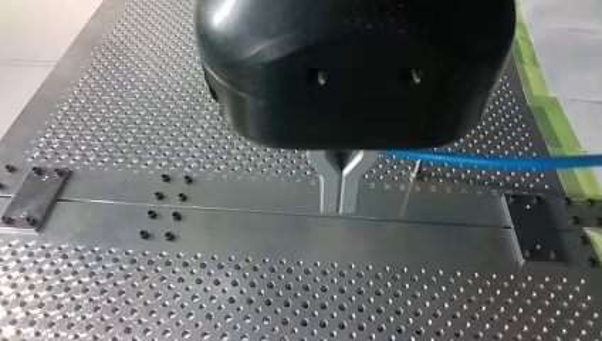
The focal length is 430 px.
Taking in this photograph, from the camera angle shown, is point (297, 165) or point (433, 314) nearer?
point (433, 314)

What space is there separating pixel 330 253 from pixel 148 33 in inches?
22.39

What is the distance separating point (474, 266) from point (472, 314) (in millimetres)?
61

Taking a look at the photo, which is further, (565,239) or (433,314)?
(565,239)

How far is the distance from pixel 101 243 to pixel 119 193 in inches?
2.95

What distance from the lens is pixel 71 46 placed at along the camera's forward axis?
2.541 ft

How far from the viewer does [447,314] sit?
1.517 ft

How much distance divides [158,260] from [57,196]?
17.4 cm

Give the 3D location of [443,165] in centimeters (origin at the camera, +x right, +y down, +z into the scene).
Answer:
(19.3, -2.6, 60.4)

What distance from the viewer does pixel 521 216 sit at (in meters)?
0.543

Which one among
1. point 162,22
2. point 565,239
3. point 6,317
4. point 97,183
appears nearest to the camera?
point 6,317

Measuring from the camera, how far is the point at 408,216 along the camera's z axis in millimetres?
545

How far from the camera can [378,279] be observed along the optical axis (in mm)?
488

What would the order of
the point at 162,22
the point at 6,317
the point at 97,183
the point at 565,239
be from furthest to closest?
the point at 162,22, the point at 97,183, the point at 565,239, the point at 6,317

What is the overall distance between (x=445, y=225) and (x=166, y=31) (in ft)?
2.006

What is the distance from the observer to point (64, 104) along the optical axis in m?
0.671

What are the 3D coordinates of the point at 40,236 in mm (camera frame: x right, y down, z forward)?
(-316, 63, 516)

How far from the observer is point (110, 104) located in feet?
2.211

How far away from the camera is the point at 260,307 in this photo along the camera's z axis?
1.519 ft

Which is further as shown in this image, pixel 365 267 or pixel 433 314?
pixel 365 267

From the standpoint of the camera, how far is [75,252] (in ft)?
1.650

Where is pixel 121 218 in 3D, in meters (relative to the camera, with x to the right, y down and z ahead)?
(-0.228, 0.042, 0.535)

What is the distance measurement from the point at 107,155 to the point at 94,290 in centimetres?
20.8
